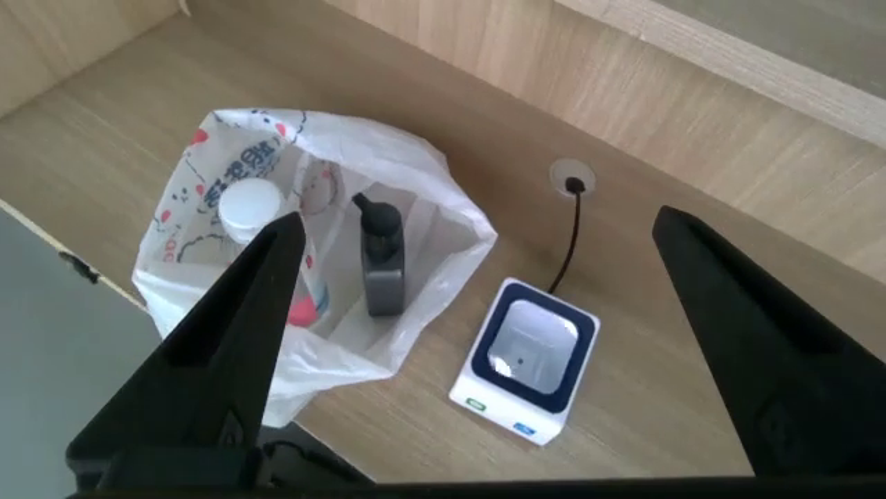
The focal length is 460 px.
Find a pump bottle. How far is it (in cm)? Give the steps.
Position in the image: (380, 264)
Edges: (361, 256), (404, 251)
Size in the image = √((404 − 361)² + (256 − 251)²) = 43 px
Real size ≈ 3.4 cm
Distance = focal length × real size ÷ size in the image = 460 × 3.4 ÷ 43 = 36.4 cm
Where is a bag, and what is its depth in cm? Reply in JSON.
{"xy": [432, 289], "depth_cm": 39.8}
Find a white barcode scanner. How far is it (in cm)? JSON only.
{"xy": [526, 361], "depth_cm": 37.1}
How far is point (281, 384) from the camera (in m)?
0.35
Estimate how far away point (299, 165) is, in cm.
48.4
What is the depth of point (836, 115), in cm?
29.0
